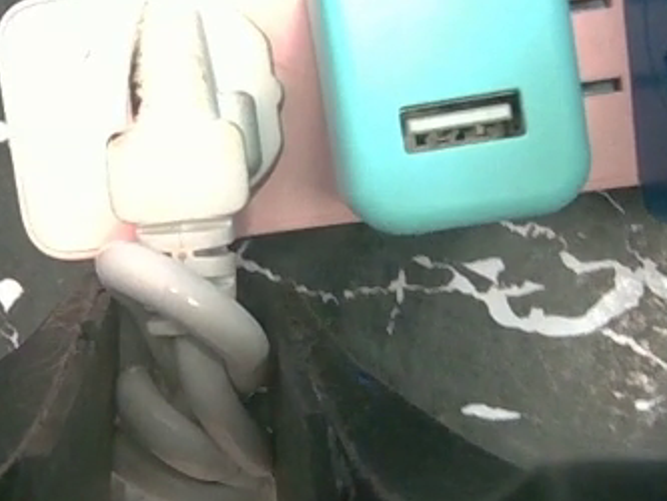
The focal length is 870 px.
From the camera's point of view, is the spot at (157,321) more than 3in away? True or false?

True.

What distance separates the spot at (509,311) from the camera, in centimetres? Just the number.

16.7

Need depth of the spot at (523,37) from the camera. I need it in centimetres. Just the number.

10.2

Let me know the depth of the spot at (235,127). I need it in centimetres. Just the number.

11.5

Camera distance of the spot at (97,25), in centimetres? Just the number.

13.0

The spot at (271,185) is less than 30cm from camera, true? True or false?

True.

